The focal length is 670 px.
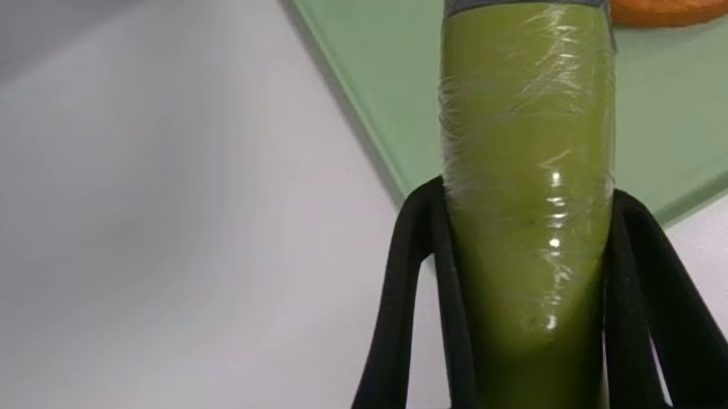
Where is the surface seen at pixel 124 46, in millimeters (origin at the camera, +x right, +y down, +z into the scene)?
(-114, -77, 352)

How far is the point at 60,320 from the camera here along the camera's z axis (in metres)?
0.358

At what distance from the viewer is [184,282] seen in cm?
35.1

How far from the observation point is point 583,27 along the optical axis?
0.084 m

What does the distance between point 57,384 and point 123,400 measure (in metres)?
0.033

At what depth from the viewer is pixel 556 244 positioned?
0.275ft

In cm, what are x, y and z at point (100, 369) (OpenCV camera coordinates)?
(-12.9, 8.3, 35.6)

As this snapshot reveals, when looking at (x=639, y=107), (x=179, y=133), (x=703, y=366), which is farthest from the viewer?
(x=179, y=133)

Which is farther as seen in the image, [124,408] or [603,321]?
[124,408]

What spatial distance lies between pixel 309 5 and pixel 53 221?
0.540 ft

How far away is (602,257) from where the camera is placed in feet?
0.284

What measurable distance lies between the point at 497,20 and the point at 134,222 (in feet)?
0.978

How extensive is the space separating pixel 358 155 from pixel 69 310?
163mm

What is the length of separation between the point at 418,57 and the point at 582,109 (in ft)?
0.847

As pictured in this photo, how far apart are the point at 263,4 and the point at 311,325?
0.160 meters

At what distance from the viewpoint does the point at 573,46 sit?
3.30 inches

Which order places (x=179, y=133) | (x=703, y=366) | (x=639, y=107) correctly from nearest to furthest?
(x=703, y=366), (x=639, y=107), (x=179, y=133)

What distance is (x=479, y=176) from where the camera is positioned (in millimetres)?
87

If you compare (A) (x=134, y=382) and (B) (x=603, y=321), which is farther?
(A) (x=134, y=382)

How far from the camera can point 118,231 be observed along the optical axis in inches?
13.94

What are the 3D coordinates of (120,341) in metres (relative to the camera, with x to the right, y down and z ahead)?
(-0.119, 0.069, 0.355)

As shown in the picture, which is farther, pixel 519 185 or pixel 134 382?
pixel 134 382

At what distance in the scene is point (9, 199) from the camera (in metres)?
0.359
